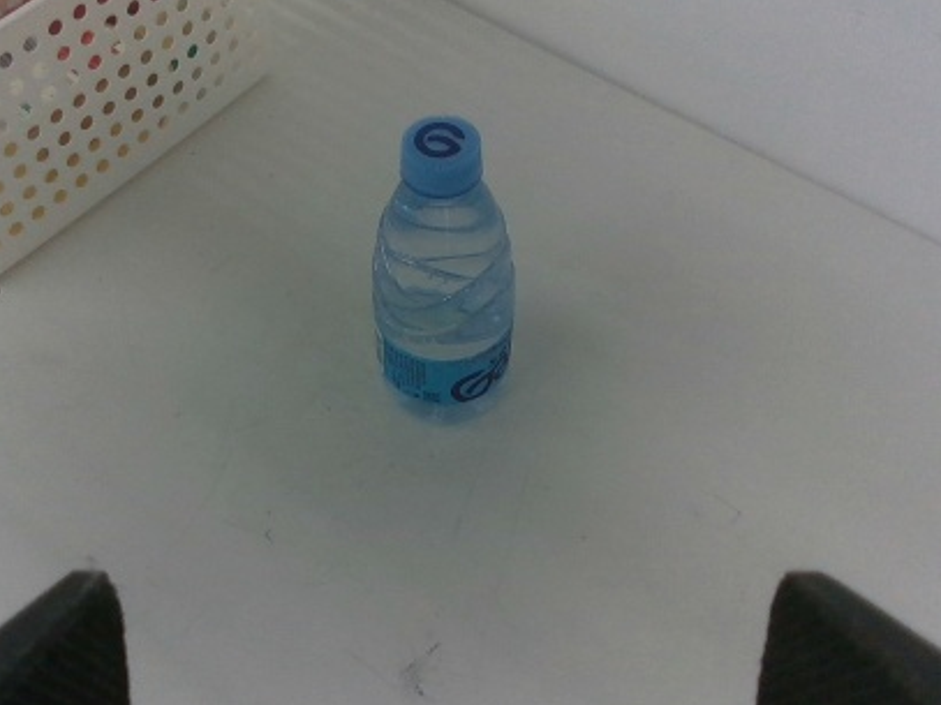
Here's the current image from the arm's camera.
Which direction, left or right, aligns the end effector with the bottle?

Right.

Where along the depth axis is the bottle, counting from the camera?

44.0 centimetres.

